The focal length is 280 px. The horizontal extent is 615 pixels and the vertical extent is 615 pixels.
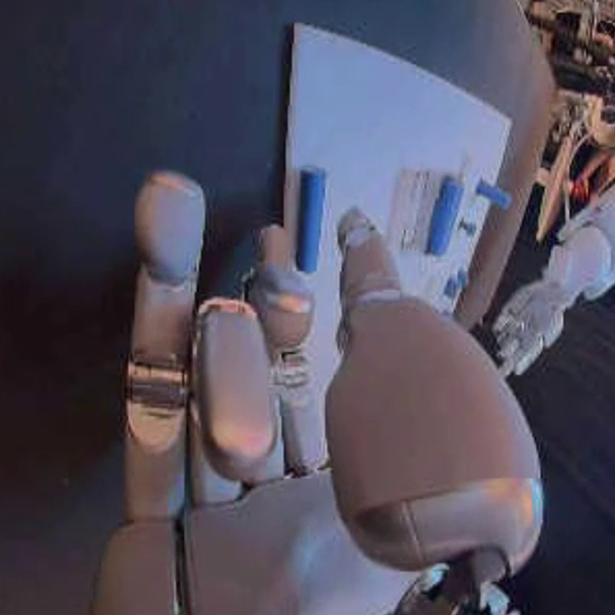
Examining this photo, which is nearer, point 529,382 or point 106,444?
point 106,444

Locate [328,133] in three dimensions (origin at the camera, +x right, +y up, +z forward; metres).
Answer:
(0.011, 0.083, 0.153)

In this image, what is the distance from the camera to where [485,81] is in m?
0.231

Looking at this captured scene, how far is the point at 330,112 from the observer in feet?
0.483

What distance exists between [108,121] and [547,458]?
4.392 ft

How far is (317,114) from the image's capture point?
14.3 centimetres

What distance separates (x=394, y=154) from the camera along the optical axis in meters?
0.193

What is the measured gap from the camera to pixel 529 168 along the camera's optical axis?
0.491 m

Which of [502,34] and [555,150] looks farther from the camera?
[555,150]

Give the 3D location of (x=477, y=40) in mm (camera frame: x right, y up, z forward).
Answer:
(163, 214, 195)

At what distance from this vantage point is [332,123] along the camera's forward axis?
0.498ft

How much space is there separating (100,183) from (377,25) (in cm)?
16.9

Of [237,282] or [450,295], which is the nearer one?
[237,282]

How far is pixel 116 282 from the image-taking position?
11.8 cm

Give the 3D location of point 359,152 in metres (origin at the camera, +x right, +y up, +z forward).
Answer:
(0.034, 0.083, 0.173)

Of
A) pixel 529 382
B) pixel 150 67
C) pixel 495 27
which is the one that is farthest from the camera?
pixel 529 382

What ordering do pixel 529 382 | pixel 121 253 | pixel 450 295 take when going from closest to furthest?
1. pixel 121 253
2. pixel 450 295
3. pixel 529 382

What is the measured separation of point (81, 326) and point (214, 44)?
122 mm

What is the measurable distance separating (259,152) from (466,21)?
0.224 m

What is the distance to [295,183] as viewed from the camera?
153 millimetres

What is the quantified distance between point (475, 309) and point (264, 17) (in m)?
0.719

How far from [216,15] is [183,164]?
0.056 meters

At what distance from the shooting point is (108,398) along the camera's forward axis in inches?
5.39
